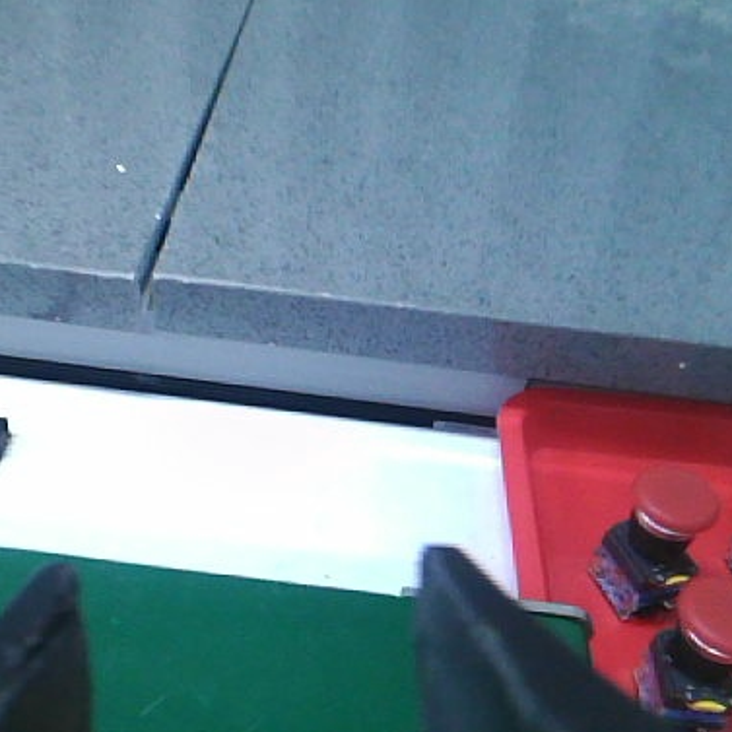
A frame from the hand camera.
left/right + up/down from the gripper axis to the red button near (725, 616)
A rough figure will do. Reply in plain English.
It's 0.19m to the right and 0.16m down in the gripper's frame.
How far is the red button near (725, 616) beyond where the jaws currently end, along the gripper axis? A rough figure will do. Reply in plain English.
Roughly 0.23m ahead of the tips.
